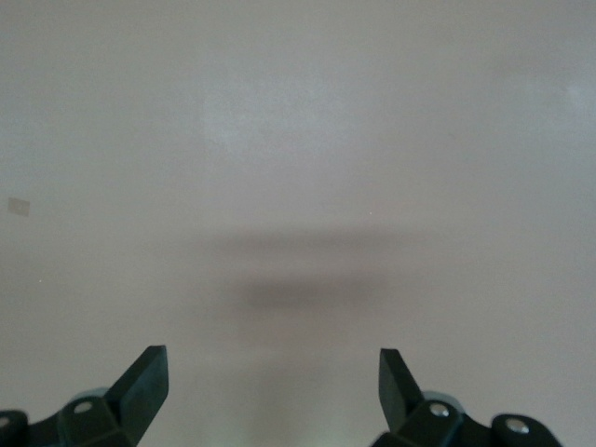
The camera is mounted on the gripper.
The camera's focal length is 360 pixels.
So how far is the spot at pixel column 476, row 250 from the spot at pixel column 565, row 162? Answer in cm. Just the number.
19.2
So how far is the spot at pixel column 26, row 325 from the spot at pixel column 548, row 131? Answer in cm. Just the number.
86.3
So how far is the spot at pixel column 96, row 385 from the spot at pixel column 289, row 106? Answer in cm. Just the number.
53.8
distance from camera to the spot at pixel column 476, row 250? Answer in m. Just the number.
0.569
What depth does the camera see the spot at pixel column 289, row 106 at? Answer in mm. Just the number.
526
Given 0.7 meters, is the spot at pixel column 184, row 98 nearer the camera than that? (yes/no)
yes
